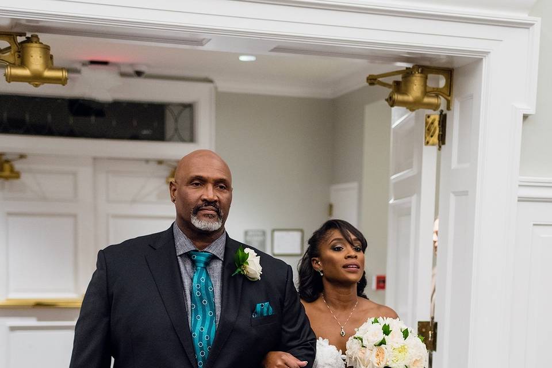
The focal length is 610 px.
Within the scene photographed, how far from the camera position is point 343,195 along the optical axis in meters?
5.43

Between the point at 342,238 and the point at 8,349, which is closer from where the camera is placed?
the point at 342,238

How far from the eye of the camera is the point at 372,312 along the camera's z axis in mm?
2268

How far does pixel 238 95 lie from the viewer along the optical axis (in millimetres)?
5527

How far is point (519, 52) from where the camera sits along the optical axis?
2.07 meters

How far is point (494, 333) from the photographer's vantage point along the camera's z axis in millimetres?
2072

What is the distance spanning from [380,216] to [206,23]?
3.41 meters

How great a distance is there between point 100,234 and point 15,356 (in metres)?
1.12

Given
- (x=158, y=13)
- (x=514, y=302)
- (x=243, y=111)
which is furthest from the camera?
(x=243, y=111)

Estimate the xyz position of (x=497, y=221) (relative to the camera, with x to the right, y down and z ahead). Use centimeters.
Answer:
(74, 12, 205)

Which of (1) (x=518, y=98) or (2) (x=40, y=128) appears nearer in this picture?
(1) (x=518, y=98)

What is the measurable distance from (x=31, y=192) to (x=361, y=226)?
2.67 m

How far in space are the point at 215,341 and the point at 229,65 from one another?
141 inches

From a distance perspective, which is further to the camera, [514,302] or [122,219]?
[122,219]

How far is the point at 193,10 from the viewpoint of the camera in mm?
1812

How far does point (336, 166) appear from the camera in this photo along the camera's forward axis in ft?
18.6

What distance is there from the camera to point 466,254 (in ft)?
6.89

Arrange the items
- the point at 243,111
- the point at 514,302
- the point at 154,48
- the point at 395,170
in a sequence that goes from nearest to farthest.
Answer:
the point at 514,302
the point at 395,170
the point at 154,48
the point at 243,111

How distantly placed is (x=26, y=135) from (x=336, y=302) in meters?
3.55

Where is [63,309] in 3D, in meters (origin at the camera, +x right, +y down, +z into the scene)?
(-1.70, 1.00, 4.92)

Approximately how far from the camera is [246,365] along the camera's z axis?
1.85 meters

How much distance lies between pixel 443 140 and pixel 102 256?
1.27 metres

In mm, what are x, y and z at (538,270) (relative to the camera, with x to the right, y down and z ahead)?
(919, 303, 2150)
